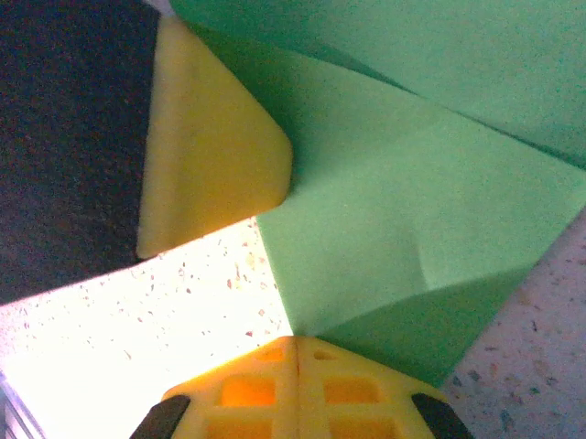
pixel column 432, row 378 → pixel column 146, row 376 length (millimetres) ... 113
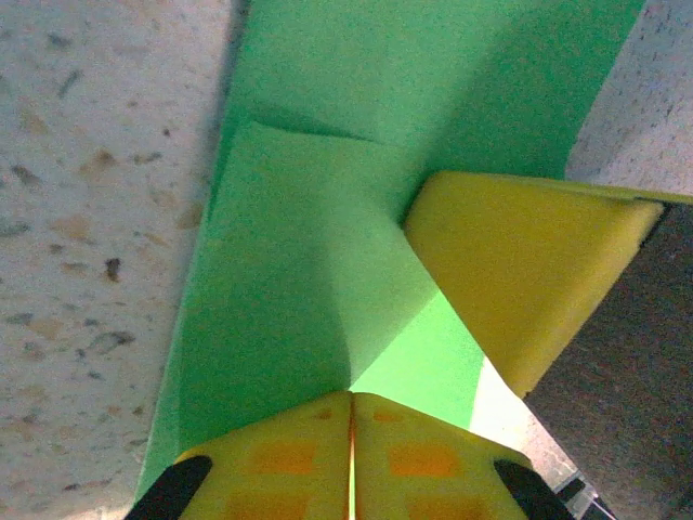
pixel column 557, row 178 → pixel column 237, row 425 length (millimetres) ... 103
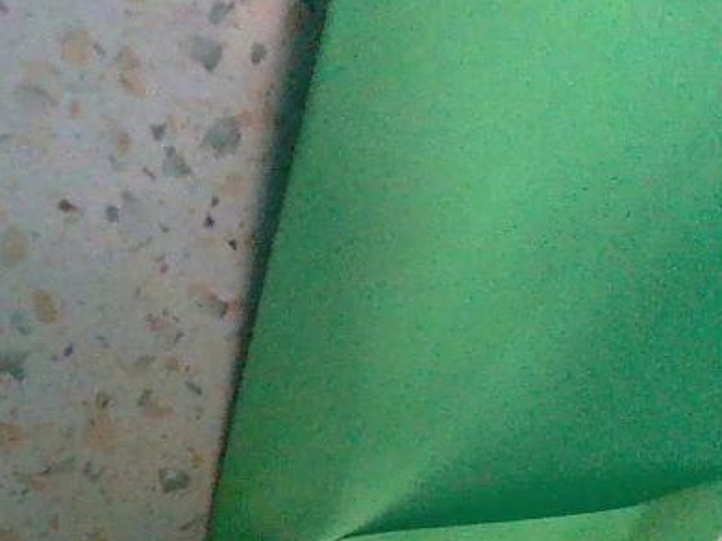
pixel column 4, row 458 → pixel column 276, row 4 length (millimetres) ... 44
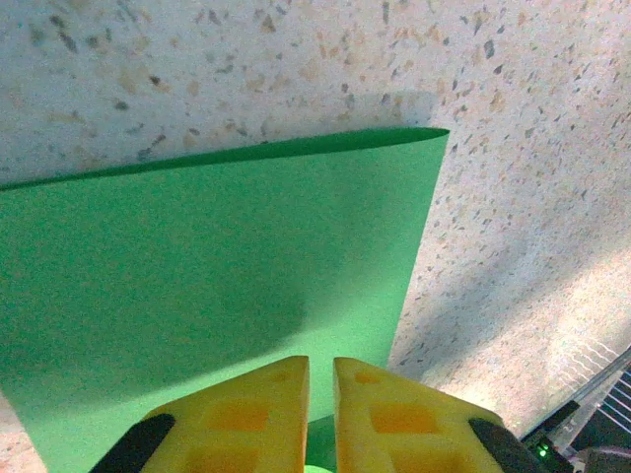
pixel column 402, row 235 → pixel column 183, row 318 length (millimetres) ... 60
